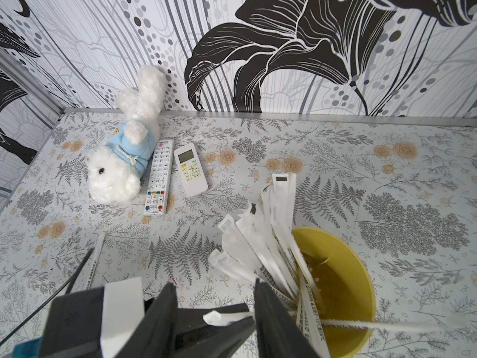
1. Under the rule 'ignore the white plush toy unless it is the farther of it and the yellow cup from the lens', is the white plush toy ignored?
no
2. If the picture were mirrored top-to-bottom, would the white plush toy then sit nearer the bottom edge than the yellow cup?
yes
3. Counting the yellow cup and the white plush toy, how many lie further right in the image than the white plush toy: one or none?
one
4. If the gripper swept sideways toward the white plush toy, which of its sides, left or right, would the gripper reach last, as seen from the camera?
left
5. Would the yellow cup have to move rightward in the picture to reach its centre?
no
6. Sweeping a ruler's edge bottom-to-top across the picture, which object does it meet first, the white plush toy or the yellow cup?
the yellow cup
